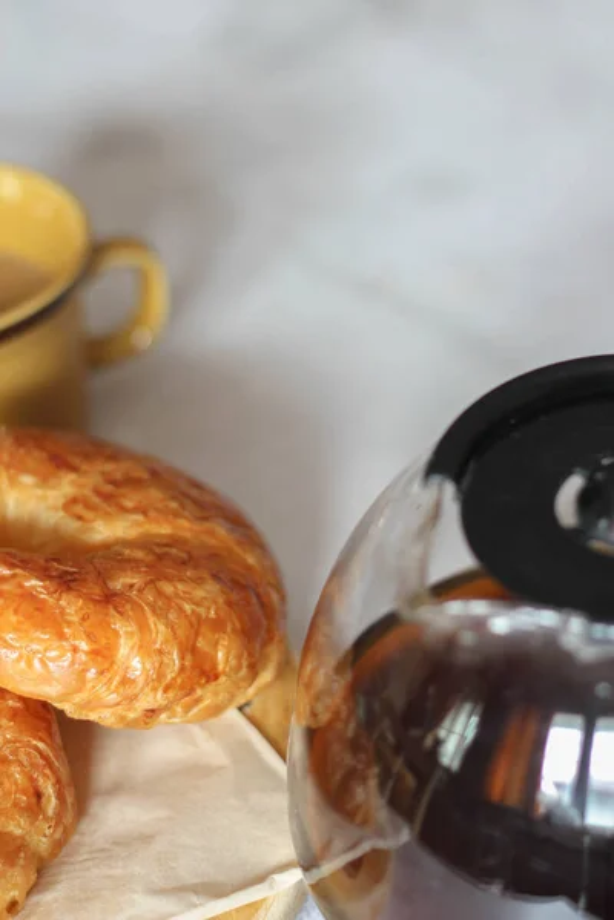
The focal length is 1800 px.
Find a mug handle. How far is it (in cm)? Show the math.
Position in the image: (145, 304)
Edges: (125, 358), (135, 239)
Span in the image = √((135 − 125)² + (358 − 239)²) = 119 px
Real span ≈ 5.2 cm
Depth = focal length × real span / span in the image = 1800 × 5.2 / 119 = 78.7 cm
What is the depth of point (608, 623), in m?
0.473
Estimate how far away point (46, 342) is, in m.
0.705
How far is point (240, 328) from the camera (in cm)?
88.7
